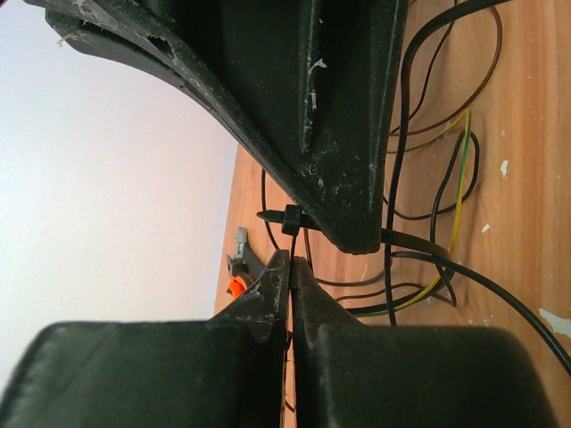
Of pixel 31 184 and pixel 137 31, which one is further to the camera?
pixel 31 184

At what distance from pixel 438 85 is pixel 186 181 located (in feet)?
1.81

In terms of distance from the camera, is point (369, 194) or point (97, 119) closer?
point (369, 194)

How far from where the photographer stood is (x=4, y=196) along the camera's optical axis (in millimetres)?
552

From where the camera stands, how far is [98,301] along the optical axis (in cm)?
58.4

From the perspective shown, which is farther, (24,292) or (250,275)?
(24,292)

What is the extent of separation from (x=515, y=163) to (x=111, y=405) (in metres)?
0.16

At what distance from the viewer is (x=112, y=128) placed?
2.067 ft

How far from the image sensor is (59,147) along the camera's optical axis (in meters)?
0.59

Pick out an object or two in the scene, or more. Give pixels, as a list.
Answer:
- zip tie (290,220)

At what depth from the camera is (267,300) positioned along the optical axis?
9.2cm

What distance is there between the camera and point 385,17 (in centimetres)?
9.3

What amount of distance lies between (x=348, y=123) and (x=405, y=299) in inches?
4.72

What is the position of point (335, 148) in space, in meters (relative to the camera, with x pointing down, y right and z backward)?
(-0.020, 0.013, -0.101)

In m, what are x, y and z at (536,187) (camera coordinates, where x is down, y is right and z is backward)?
(-0.011, 0.094, -0.132)

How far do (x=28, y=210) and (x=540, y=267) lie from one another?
2.230ft

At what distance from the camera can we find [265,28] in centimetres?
9.4

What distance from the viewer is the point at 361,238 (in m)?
0.10
